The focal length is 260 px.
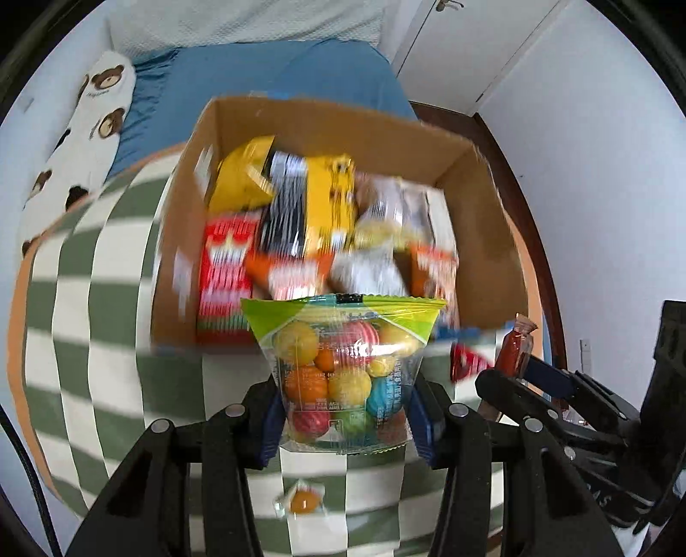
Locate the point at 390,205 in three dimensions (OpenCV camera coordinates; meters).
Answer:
(0.044, -0.095, 0.273)

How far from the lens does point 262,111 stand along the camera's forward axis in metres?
0.212

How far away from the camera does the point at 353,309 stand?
3.57 inches

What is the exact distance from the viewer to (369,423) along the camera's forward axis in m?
0.092

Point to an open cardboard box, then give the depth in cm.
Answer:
[329,124], 24.4 cm

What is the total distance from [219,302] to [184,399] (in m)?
0.105

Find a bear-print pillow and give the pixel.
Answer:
(76, 142)

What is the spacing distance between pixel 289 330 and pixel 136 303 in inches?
8.85

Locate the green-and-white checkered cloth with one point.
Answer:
(94, 300)

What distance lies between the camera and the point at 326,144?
26.9 cm

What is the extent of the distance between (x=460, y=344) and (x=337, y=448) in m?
0.252

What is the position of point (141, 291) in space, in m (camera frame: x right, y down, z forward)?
(-0.210, -0.003, 0.207)

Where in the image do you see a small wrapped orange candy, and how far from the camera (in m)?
(302, 501), 0.230 m

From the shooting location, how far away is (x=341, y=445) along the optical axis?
93 mm

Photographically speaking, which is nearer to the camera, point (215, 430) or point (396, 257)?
point (215, 430)

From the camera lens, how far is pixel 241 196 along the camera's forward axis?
0.235m

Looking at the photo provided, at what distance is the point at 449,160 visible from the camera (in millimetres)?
301

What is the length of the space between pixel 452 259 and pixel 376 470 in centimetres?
26.4

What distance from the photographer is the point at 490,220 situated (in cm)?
27.7

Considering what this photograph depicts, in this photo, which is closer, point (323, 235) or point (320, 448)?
point (320, 448)

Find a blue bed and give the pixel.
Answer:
(265, 73)

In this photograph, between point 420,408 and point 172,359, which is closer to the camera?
point 420,408
